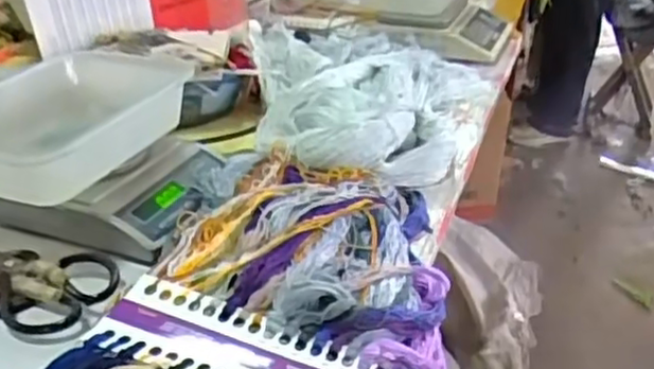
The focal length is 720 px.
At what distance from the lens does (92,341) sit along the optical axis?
543 millimetres

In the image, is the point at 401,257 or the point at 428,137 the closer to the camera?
the point at 401,257

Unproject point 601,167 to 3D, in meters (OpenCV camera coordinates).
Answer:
(0.994, -0.064, 2.533)

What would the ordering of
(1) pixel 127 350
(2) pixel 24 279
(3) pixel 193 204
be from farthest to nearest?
(3) pixel 193 204 > (2) pixel 24 279 > (1) pixel 127 350

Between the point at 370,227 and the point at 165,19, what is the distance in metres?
0.730

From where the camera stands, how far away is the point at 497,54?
1408mm

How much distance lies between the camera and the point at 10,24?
1398 mm

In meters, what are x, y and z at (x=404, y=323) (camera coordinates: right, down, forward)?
(0.065, 0.117, 0.594)

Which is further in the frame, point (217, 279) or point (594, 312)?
point (594, 312)

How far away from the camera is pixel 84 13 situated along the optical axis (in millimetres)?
1167

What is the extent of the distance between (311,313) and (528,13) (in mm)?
1760

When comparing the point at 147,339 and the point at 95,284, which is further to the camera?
the point at 95,284

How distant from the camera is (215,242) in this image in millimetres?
680

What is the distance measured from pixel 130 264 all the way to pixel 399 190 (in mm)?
331

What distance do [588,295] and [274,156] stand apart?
1232 mm

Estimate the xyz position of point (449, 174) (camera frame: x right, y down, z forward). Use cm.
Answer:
(16.5, -1.3, 95.3)

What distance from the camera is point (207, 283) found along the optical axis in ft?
2.005

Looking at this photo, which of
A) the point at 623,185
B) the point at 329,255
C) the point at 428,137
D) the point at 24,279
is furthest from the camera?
the point at 623,185

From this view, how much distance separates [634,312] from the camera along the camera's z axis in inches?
70.03

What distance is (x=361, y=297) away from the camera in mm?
609

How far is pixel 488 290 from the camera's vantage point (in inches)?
52.66

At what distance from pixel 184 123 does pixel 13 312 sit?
1.470 feet

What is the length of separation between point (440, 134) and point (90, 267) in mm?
482
